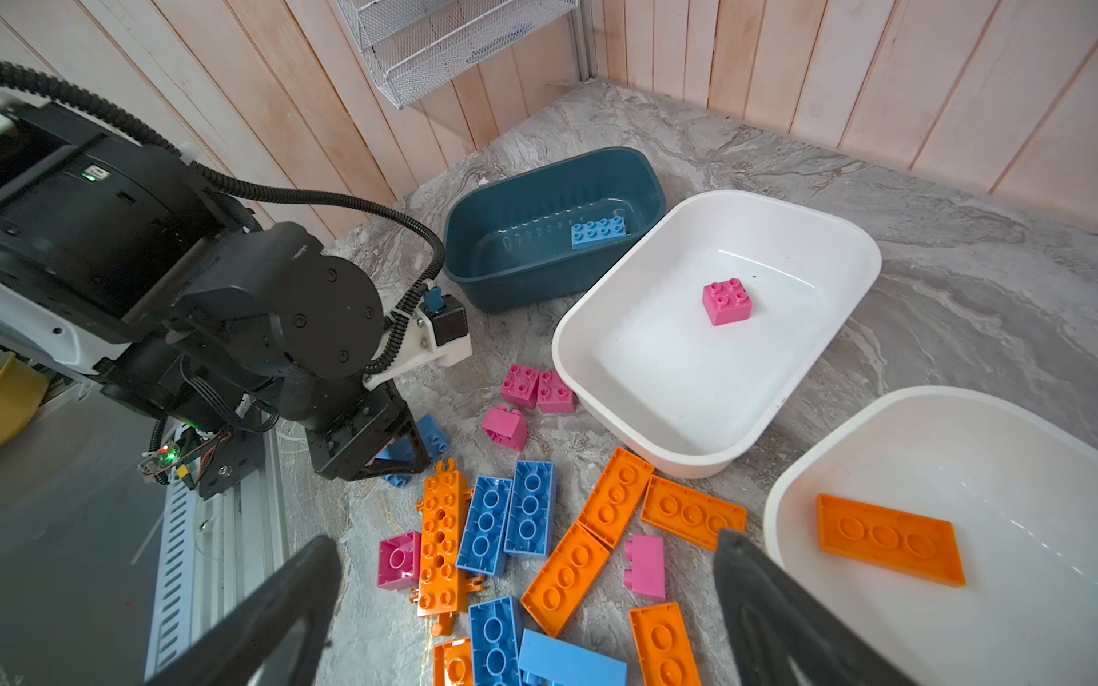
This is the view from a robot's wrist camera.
Operator: What depth would a depth sensor at the camera report for the orange lego at (901, 541)?
Robot: 22.7 cm
Operator: I'm about to grab the orange lego at (901, 541). How wide is it?
Robot: 3.3 cm
Operator: Checking: how far is the orange brick at (665, 653) from my camera right now?
Robot: 23.3 cm
Operator: Estimate the distance between the camera and the teal container.
Robot: 52.5 cm
Operator: Tell me how far into the scene the white rounded plastic tub at (684, 384) sits, measured from the camera.
Robot: 33.2 cm
